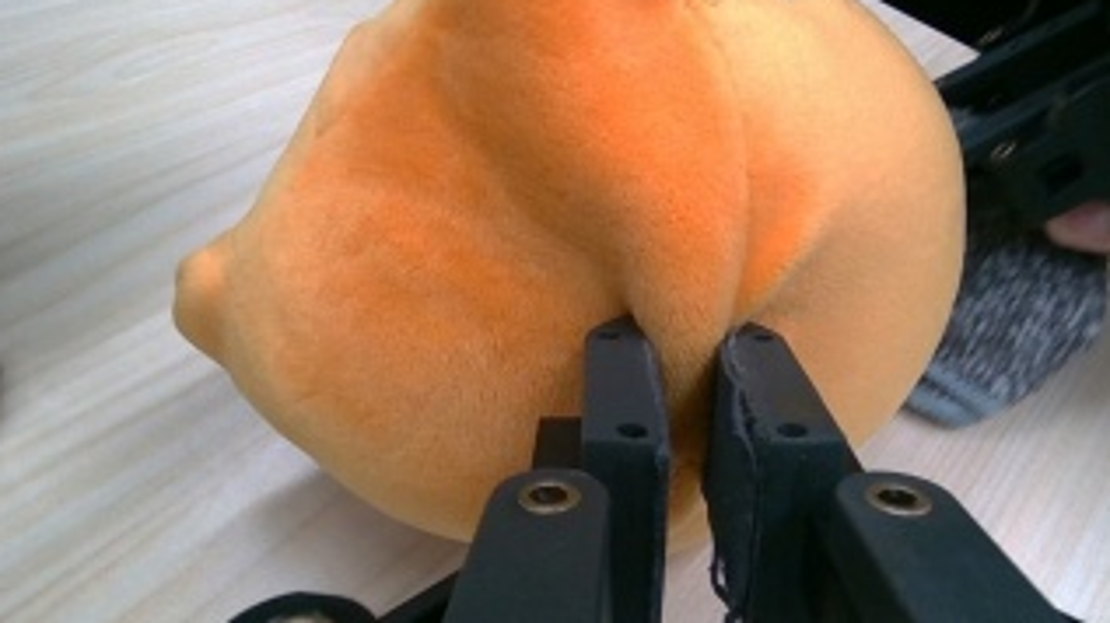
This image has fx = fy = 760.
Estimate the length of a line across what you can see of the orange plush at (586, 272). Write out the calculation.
Physical span: about 9.7 cm
Opposite edges: (404, 521), (785, 2)
Span in the image = sqrt((785 - 404)^2 + (521 - 2)^2) = 644 px
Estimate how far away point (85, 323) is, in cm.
19.1
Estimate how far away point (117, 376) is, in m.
0.183
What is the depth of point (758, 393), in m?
0.087
